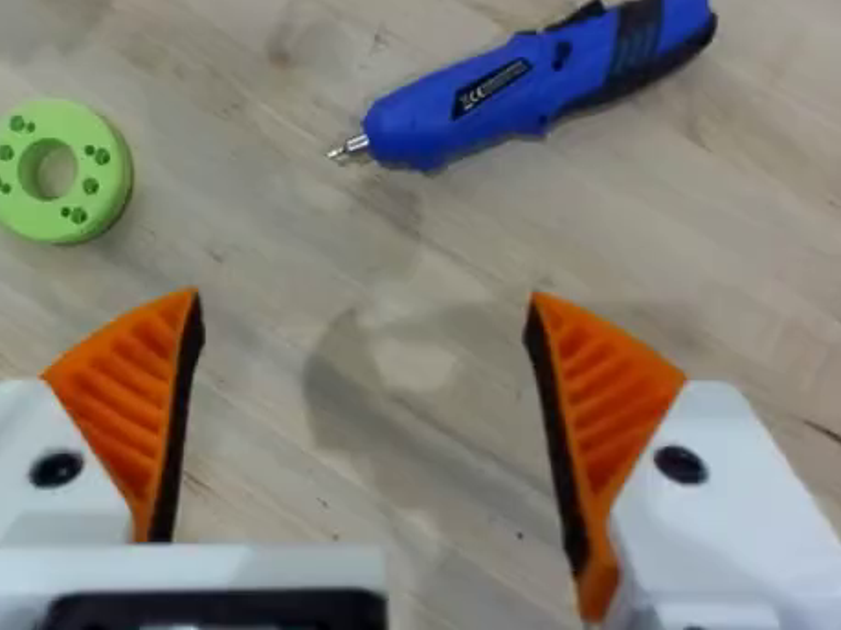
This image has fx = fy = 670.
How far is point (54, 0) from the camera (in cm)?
43.2
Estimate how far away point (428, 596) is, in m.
0.41
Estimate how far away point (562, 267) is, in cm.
40.7
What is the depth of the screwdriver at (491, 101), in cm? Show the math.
Physical size ~ 20.3 cm
Endpoints: (369, 157), (708, 2)
Size in pixels = sqrt((708 - 369)**2 + (157 - 2)**2) = 373 px
Distance = focal length * physical size / size in pixels = 670 * 20.3 / 373 = 36.5 cm
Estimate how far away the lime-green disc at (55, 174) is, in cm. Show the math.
Physical size ~ 8.7 cm
Endpoints: (34, 239), (78, 105)
Size in pixels = sqrt((78 - 34)**2 + (239 - 105)**2) = 141 px
Distance = focal length * physical size / size in pixels = 670 * 8.7 / 141 = 41.3 cm
